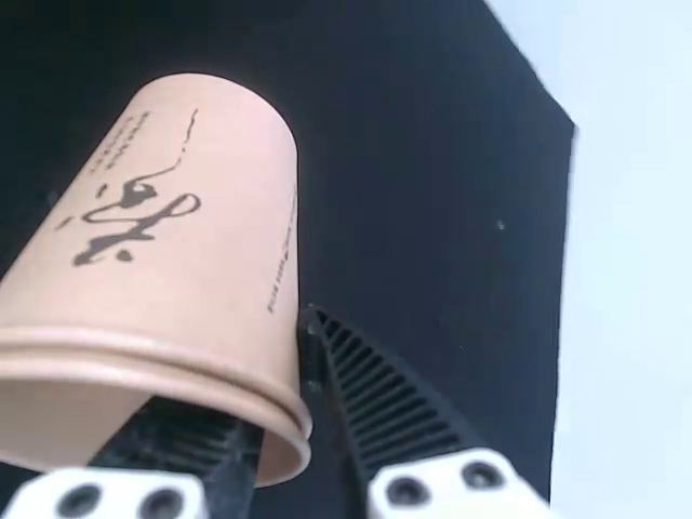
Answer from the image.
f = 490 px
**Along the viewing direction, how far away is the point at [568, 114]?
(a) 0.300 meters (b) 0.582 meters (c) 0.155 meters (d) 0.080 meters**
(b) 0.582 meters

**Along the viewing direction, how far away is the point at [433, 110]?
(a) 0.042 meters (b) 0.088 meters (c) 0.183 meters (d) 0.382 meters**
(d) 0.382 meters

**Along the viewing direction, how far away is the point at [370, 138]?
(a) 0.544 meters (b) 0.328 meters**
(b) 0.328 meters

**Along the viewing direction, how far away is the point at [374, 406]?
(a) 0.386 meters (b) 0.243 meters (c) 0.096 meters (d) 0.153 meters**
(c) 0.096 meters

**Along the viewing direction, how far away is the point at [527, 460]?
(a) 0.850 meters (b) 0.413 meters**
(b) 0.413 meters

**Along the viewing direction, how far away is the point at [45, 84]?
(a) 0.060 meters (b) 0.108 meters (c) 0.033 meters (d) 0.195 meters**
(d) 0.195 meters

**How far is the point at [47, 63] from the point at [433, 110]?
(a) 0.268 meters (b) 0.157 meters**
(a) 0.268 meters

